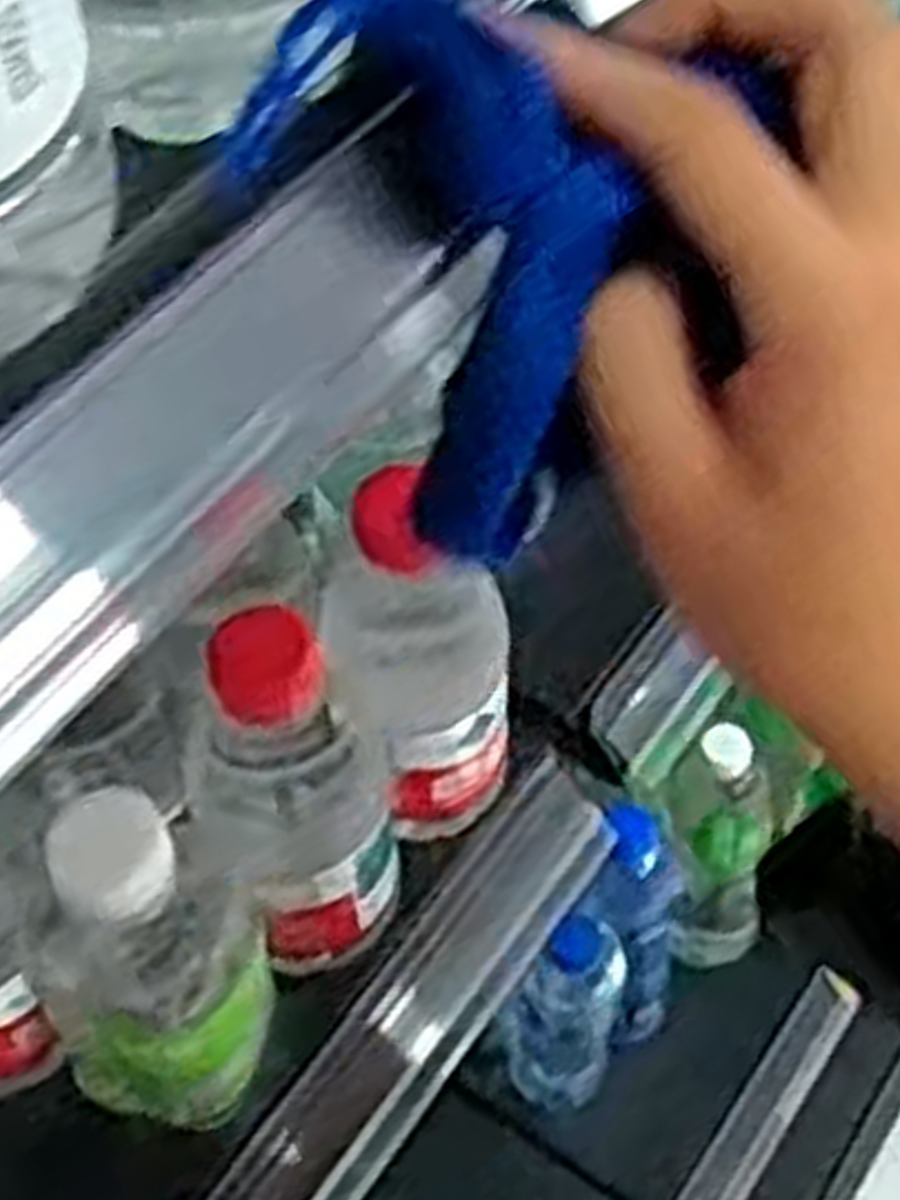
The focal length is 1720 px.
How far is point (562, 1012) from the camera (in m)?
1.023
